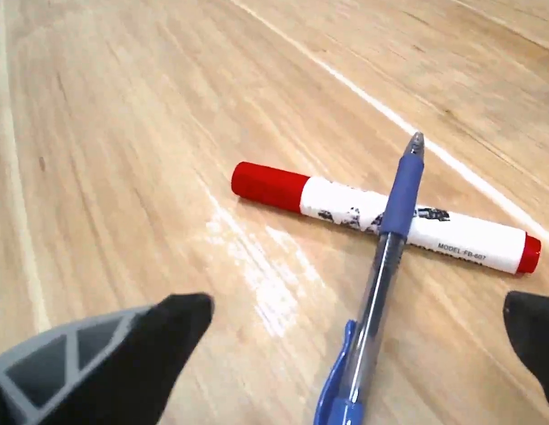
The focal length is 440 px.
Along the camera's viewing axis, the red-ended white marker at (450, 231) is 16.6 cm out.
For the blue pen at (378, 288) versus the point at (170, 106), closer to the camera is the blue pen at (378, 288).
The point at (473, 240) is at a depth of 16.2 cm.
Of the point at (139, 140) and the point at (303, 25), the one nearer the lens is the point at (139, 140).
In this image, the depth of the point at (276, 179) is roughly 19.8 cm.
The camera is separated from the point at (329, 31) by 33.2 cm.
